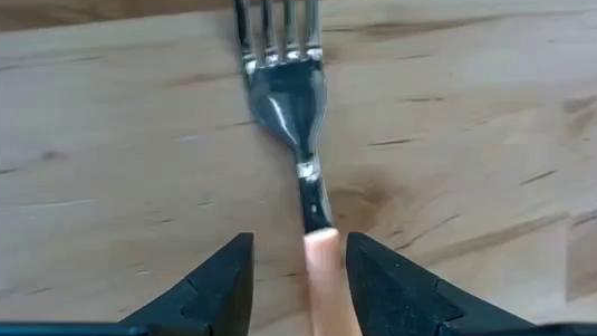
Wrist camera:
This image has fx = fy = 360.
You're looking through the wrist camera. How would you move to aim straight at the fork seen at x=289, y=89, in centimeters? Reply in plain English. For a straight-on approach to the fork seen at x=289, y=89, shift the end effector 1 centimeter left and 5 centimeters up.
i need the depth for the fork seen at x=289, y=89
Give it in centimeters. Reply in plain English. The scene depth at the fork seen at x=289, y=89 is 10 centimeters.
